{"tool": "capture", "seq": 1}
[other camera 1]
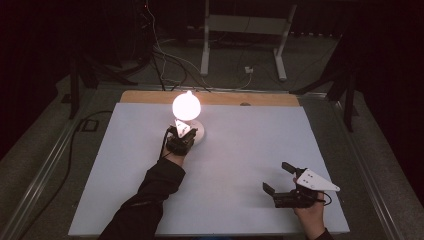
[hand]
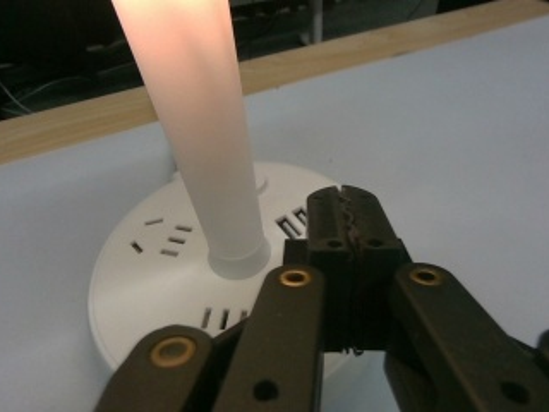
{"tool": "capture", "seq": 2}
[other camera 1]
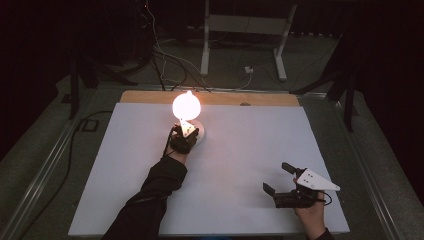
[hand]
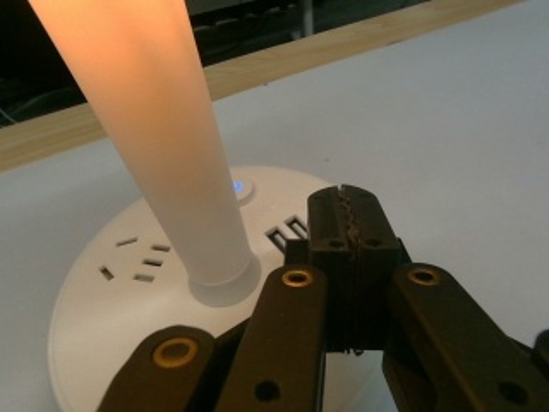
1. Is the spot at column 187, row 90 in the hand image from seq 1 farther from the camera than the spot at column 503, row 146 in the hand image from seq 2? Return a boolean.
false
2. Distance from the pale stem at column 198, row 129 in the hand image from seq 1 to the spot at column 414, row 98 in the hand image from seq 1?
around 22.2 cm
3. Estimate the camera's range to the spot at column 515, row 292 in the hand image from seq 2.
around 14.1 cm
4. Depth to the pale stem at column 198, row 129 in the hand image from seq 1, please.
around 9.6 cm
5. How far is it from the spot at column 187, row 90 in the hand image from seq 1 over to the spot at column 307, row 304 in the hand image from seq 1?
around 5.6 cm
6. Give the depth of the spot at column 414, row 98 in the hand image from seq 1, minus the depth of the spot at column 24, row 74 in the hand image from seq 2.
-121.5 cm
